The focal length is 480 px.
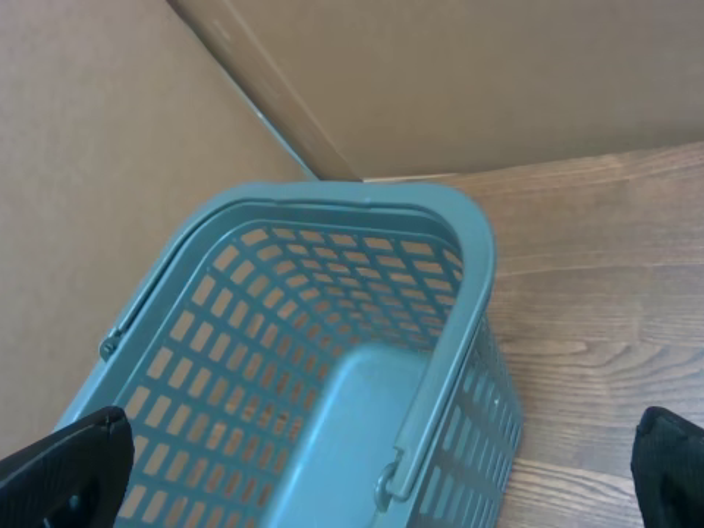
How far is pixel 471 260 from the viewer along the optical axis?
0.821ft

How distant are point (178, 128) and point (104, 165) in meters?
0.13

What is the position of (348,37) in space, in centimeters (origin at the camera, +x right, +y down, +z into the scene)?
(-0.4, -28.7, 60.3)

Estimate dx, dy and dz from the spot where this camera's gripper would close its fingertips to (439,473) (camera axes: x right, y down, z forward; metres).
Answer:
(0.047, 0.085, 0.174)

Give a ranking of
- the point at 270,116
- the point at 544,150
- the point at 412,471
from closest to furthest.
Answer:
the point at 412,471 < the point at 544,150 < the point at 270,116

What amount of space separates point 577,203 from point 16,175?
62.9 centimetres

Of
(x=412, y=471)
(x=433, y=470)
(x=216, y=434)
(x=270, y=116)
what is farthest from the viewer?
(x=270, y=116)

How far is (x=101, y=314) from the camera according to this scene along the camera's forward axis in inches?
23.22

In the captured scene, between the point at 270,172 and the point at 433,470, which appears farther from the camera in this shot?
the point at 270,172

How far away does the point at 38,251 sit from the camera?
0.53 m

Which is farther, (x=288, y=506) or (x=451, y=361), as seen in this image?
(x=288, y=506)

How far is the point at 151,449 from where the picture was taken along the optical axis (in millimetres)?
416

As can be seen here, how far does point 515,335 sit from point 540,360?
39 millimetres

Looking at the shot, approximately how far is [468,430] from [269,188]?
0.812 ft

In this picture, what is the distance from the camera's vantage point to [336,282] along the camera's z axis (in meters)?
0.46

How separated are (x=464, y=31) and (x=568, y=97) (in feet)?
0.48

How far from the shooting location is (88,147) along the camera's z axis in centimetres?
58.1

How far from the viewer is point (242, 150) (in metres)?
0.79

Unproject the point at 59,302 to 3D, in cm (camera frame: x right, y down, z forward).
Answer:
(-33.0, 4.4, 54.9)

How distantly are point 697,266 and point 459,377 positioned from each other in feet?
1.21

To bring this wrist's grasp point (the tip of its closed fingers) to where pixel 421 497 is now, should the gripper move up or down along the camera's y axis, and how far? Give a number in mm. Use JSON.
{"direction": "down", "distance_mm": 79}

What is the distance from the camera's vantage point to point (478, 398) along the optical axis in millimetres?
305

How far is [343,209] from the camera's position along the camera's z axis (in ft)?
1.13

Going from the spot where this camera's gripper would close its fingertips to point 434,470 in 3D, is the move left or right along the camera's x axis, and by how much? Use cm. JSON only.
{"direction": "right", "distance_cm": 4.3}

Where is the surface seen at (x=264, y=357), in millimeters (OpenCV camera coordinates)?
(-89, 96, 493)

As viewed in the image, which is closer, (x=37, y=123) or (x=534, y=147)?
(x=37, y=123)

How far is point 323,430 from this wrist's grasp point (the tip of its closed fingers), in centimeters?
47.5
